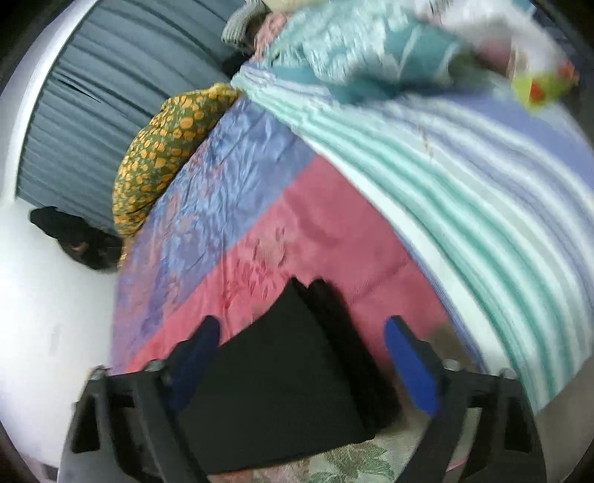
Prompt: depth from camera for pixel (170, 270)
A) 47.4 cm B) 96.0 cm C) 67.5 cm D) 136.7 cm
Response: A

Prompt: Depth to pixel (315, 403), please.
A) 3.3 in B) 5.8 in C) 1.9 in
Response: B

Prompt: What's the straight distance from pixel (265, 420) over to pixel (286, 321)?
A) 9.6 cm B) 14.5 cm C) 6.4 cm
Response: A

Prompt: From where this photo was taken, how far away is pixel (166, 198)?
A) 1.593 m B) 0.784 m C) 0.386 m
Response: B

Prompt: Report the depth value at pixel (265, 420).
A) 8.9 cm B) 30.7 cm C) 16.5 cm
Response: C

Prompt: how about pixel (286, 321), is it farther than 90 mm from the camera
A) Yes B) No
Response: A

